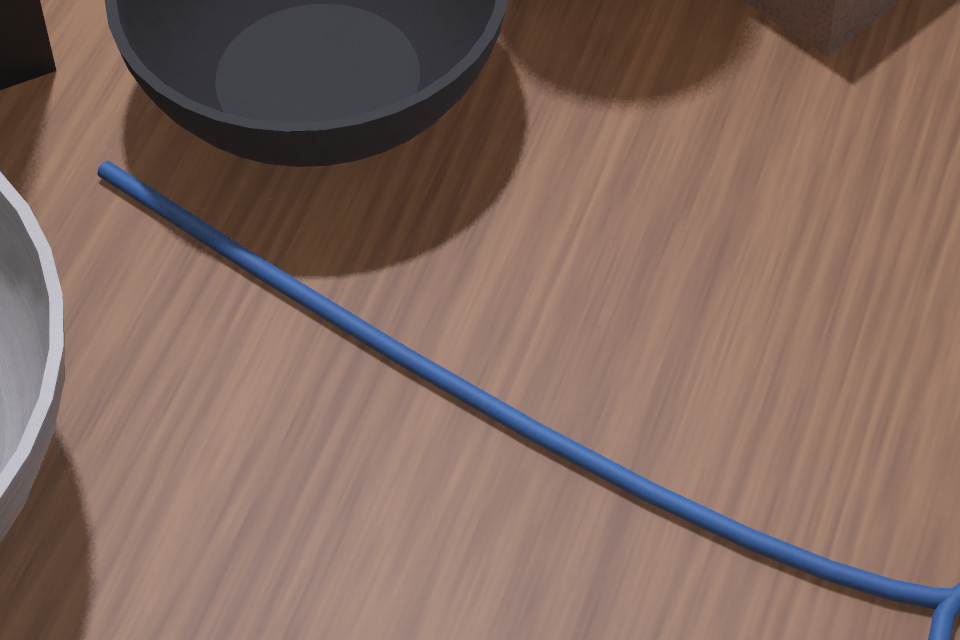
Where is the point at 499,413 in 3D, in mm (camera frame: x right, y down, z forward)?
(5, 23, 562)

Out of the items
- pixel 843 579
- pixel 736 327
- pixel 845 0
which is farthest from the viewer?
pixel 845 0

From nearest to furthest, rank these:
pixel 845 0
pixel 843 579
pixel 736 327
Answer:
pixel 843 579 → pixel 736 327 → pixel 845 0

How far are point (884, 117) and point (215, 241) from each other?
181mm

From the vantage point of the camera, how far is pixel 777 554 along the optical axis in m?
0.536

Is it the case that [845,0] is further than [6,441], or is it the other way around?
[845,0]

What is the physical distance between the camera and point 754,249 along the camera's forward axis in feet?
1.960

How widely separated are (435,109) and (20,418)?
130 millimetres

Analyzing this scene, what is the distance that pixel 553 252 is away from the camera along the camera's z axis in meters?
0.598

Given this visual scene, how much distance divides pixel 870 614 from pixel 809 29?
0.180 m

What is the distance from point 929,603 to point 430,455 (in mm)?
122

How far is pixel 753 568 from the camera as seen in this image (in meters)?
0.539

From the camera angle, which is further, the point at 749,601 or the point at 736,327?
the point at 736,327

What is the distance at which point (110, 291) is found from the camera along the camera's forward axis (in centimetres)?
59.3

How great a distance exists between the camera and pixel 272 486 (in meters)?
0.555

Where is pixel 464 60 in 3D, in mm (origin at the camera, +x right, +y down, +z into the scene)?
(-4, -65, 586)

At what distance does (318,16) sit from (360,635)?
19.5 cm

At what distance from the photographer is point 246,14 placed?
0.645 metres

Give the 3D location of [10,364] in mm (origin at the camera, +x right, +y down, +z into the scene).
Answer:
(-111, 10, 550)

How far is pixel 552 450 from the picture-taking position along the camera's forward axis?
0.557 metres

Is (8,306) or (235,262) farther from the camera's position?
(235,262)

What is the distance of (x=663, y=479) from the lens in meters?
0.554

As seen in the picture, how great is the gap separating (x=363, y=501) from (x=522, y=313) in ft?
0.222
